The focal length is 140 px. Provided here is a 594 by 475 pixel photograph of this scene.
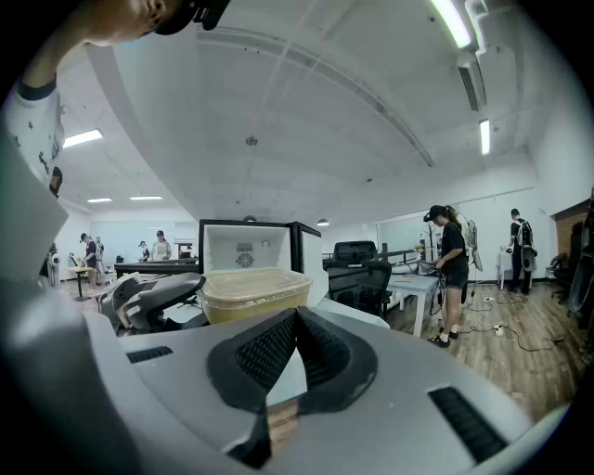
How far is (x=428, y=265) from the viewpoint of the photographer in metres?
1.20

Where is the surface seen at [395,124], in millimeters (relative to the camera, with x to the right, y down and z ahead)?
(1895, -2233, 1955)

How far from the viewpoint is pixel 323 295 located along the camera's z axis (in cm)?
77.7

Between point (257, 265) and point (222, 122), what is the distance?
101.84 inches

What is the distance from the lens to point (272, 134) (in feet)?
7.61

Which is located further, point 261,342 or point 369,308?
point 369,308

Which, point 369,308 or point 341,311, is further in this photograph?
point 369,308

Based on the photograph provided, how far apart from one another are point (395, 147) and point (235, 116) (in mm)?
3421

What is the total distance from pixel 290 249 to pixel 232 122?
2.59 m

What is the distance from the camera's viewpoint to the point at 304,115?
2.00 metres

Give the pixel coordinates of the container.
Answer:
[255, 293]

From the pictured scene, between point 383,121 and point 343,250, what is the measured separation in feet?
9.28

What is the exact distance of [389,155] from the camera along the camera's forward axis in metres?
2.83

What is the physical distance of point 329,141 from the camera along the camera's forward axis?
8.497 ft

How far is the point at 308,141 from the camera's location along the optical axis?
2575mm

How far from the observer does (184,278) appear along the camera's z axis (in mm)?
128

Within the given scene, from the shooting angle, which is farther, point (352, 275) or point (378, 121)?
point (378, 121)

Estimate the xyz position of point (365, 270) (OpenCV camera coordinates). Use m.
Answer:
(0.467, 0.217, 0.920)
